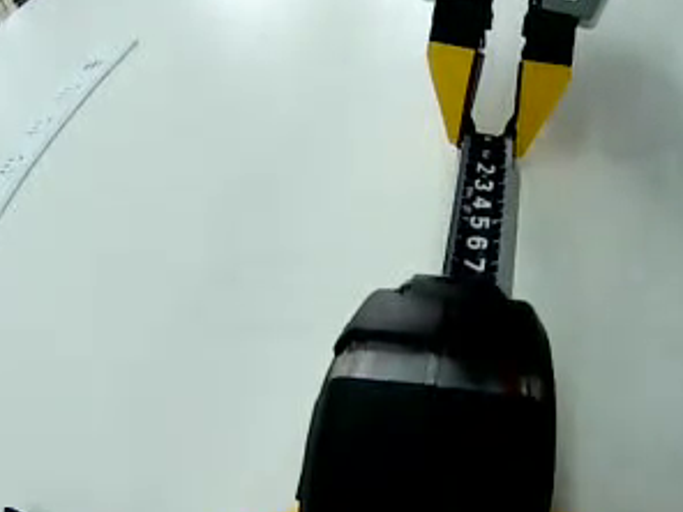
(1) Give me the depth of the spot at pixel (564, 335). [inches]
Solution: 6 in.
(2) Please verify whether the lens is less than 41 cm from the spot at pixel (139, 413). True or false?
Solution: True.
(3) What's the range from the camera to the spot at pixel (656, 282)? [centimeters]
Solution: 16 cm.
